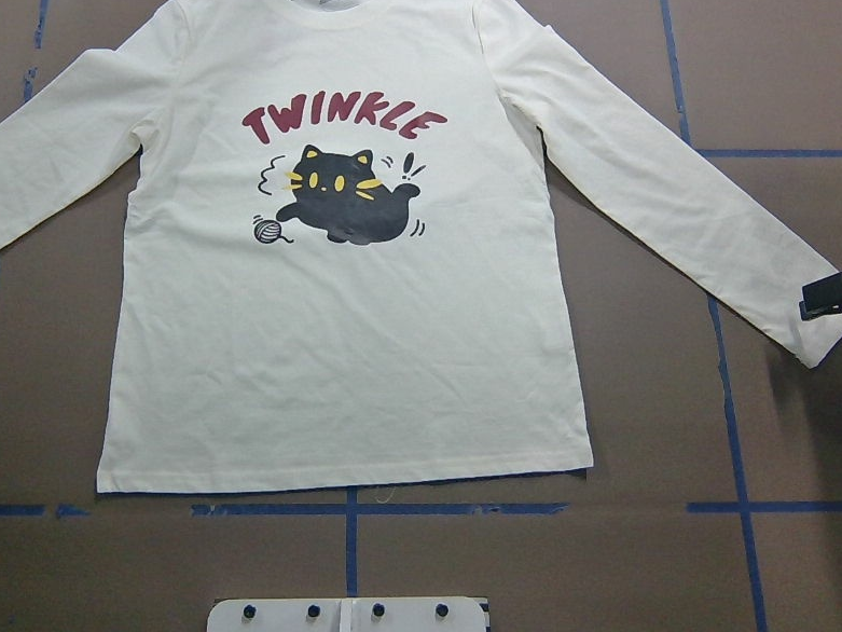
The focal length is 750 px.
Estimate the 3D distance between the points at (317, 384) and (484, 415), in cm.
17.9
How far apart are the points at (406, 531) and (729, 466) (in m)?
0.340
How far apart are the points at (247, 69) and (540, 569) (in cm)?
65.5
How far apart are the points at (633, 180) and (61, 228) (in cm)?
66.5
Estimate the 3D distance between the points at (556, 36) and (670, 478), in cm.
54.3
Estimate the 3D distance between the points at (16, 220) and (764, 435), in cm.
85.1
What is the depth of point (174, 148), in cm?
88.7
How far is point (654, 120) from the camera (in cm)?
92.4
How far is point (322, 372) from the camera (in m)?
0.804
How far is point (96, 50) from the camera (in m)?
0.933
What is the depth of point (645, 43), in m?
0.965
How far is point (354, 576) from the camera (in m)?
0.736
